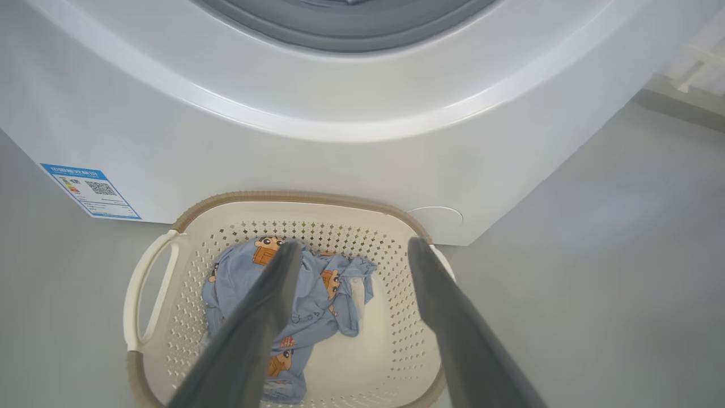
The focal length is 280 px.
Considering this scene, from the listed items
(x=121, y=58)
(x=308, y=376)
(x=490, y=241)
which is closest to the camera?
(x=121, y=58)

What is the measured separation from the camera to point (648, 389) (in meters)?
0.417

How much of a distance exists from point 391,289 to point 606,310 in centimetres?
43.2

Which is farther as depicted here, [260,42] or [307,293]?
[307,293]

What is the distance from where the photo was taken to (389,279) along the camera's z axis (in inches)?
15.75

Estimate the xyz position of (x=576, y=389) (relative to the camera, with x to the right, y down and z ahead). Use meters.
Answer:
(0.328, 0.295, 0.395)

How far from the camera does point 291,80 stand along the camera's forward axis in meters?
0.235

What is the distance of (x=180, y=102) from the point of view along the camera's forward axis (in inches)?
8.94

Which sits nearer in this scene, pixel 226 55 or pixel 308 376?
pixel 226 55

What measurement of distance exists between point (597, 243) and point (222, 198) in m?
0.741

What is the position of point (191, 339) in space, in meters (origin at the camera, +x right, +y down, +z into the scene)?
(-0.189, 0.160, 0.298)

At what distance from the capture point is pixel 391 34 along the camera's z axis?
20.7 cm

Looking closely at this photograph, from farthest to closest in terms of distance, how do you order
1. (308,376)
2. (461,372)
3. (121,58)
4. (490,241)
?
(490,241) → (308,376) → (121,58) → (461,372)

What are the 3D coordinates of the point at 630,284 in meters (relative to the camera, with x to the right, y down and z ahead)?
(0.559, 0.185, 0.541)

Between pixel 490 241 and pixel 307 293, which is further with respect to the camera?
pixel 490 241

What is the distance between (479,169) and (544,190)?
1.510ft

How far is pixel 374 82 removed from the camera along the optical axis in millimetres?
240

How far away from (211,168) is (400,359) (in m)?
0.319

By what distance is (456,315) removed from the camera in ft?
0.227

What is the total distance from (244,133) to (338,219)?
157 mm

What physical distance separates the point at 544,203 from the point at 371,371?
536 millimetres

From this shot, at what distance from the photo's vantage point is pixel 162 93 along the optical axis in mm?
220

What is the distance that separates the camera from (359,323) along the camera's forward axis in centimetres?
38.6
